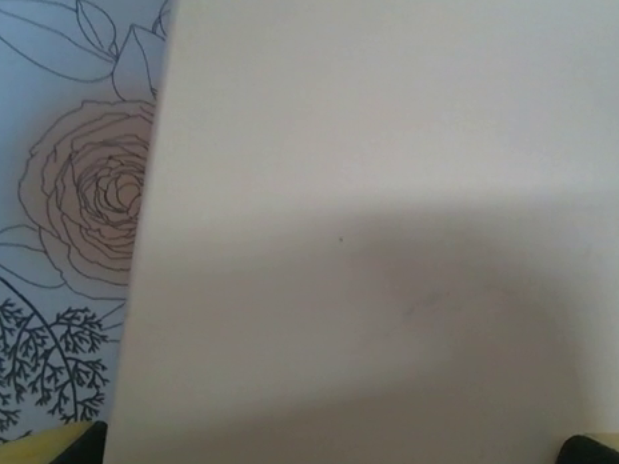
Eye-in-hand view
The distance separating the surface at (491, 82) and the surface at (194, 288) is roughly 6 centimeters.
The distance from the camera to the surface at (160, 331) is 7 centimeters.
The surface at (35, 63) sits 11 centimeters from the camera.
